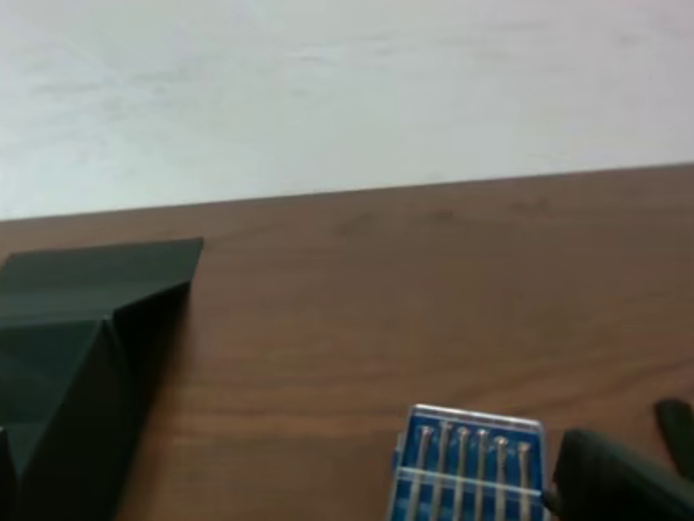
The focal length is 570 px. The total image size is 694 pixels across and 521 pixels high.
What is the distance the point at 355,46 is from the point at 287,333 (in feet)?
0.958

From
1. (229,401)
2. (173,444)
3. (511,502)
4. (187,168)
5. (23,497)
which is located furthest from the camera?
(187,168)

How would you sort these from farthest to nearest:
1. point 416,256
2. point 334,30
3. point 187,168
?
1. point 187,168
2. point 334,30
3. point 416,256

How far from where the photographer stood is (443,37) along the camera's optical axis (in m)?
0.544

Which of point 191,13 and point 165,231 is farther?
point 165,231

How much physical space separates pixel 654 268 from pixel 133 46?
1.610ft

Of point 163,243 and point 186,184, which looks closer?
point 163,243

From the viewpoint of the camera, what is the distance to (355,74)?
1.820ft

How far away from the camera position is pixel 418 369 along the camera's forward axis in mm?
369

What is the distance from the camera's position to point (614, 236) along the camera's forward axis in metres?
0.501

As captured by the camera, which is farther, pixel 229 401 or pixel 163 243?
pixel 163 243

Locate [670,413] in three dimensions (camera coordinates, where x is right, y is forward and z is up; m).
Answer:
(0.173, 0.326, -0.083)

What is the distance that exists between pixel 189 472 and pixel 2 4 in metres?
0.475

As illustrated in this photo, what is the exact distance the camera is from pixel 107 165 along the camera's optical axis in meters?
0.584

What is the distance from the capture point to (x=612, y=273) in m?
0.454

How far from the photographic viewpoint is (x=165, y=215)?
589mm

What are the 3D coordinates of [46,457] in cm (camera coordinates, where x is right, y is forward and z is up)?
(-12.3, 21.7, -8.0)

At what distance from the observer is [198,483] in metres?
0.295

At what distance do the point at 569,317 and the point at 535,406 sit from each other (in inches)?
3.72

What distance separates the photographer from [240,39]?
0.531m

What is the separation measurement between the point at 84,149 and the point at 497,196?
0.428 metres

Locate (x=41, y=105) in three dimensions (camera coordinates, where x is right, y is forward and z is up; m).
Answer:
(-0.313, 0.549, 0.159)

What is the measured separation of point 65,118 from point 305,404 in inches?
16.24
